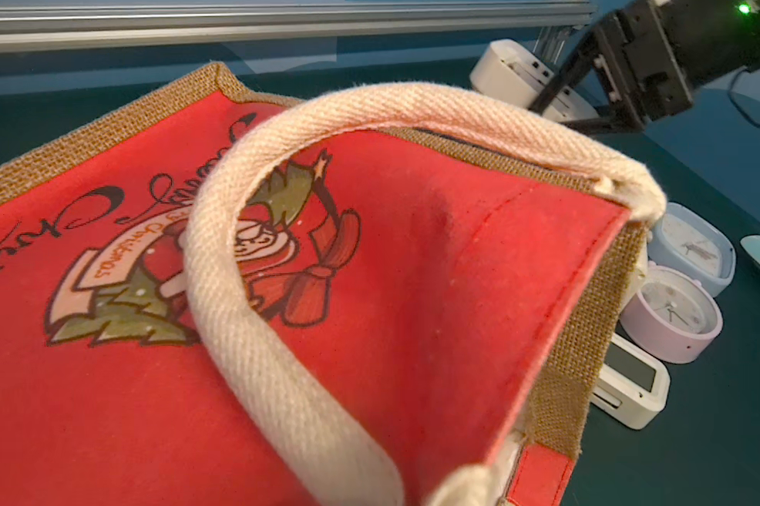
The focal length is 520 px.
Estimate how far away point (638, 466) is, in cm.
37.5
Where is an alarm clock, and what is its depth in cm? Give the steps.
Pixel: (630, 389)
Edge pixels: (609, 415), (648, 355)
Apparent size = sqrt((648 - 609)**2 + (415 - 355)**2) = 72 px
Real size ~ 5.3 cm
Distance = focal length * real size / apparent size = 520 * 5.3 / 72 = 38.3 cm
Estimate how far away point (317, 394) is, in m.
0.106
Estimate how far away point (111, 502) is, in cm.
11.4
